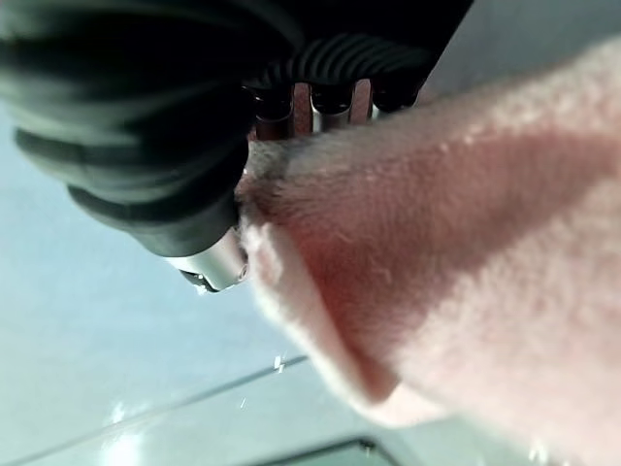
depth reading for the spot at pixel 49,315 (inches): 14.8
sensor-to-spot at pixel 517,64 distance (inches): 8.6
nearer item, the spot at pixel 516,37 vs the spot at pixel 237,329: spot at pixel 516,37
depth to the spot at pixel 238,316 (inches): 15.0
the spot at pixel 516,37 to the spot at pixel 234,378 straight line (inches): 18.9
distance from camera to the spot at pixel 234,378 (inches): 17.7
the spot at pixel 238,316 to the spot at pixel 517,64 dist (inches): 14.1
